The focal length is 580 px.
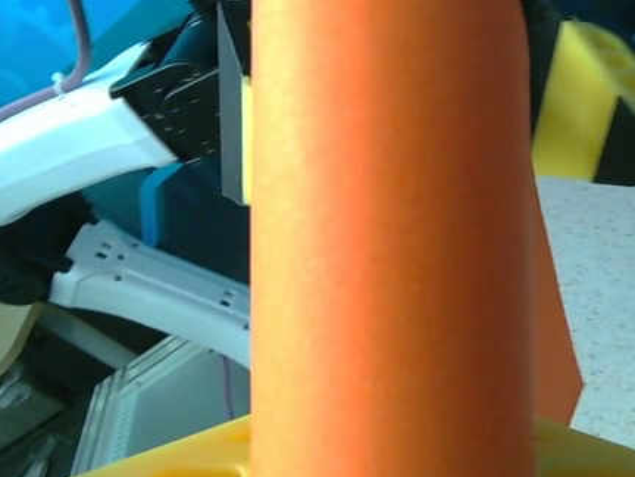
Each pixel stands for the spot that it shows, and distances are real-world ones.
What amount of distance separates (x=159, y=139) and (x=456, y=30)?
28.6 cm

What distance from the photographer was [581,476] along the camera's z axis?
0.222 ft

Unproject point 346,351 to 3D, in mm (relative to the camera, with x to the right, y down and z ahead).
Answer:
(3, 10, 52)

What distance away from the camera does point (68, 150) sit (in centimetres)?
35.3

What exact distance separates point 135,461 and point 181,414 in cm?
81.3

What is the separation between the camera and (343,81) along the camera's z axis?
0.178 ft

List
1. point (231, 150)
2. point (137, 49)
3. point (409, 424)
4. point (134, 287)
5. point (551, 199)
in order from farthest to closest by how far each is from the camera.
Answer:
point (551, 199), point (134, 287), point (137, 49), point (231, 150), point (409, 424)

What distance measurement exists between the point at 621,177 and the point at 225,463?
0.502ft

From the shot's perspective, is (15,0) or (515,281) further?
(15,0)

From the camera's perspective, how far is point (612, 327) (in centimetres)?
48.1

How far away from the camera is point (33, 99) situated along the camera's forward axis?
1.208 ft

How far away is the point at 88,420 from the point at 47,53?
0.61 m

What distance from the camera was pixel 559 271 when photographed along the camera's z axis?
55.3 centimetres

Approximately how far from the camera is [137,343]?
1.74 metres

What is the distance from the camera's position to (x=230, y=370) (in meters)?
0.81

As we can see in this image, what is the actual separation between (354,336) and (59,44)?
726mm

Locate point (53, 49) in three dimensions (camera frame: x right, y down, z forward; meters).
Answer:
(-0.299, -0.216, 0.677)

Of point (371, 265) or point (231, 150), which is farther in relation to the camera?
point (231, 150)

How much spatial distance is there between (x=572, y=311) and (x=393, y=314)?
20.61 inches

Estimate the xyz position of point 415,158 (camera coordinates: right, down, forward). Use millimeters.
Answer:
(9, -7, 53)

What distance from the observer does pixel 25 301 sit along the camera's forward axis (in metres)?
0.47

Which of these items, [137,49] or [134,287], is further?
[134,287]

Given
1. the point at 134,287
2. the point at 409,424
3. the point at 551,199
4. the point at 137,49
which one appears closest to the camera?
the point at 409,424
